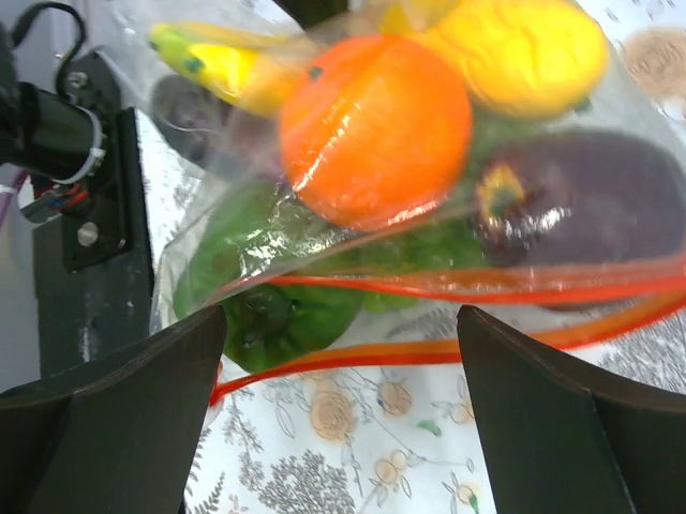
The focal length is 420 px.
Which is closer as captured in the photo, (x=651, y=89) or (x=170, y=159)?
(x=651, y=89)

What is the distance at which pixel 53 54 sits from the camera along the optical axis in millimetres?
416

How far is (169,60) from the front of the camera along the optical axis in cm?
18.0

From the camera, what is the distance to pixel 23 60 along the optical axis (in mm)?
434

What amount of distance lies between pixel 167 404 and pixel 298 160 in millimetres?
88

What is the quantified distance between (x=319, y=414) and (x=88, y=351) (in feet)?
0.660

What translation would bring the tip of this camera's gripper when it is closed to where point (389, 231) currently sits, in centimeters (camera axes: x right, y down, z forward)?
(1.8, -3.0, 0.2)

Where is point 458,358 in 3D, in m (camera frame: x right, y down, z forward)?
(0.061, 0.051, 0.222)

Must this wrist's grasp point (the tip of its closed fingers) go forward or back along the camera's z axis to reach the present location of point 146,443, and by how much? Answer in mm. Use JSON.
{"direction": "back", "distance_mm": 58}

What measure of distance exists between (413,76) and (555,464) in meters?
0.129

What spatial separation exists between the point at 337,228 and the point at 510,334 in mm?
67

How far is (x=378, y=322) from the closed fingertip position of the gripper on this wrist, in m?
0.098

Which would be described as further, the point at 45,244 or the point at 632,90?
the point at 45,244

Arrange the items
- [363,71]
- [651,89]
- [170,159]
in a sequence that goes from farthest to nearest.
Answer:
[170,159]
[651,89]
[363,71]

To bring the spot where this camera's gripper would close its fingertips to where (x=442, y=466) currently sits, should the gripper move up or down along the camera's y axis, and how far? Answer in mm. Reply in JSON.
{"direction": "down", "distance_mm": 88}

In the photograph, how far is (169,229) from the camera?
0.314 metres

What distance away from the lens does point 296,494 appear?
0.802 feet

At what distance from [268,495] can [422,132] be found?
0.735 ft

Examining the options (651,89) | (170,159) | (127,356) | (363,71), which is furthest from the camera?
(170,159)

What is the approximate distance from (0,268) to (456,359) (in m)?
0.415

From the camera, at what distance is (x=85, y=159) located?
33.1 centimetres

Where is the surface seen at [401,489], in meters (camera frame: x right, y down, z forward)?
(0.031, 0.122, 0.223)

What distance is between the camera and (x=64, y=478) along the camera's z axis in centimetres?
6.5

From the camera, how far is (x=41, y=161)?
309mm

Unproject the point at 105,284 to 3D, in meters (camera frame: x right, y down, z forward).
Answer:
(-0.189, 0.018, 0.332)

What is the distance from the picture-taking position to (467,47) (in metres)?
0.168

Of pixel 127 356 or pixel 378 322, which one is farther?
pixel 378 322
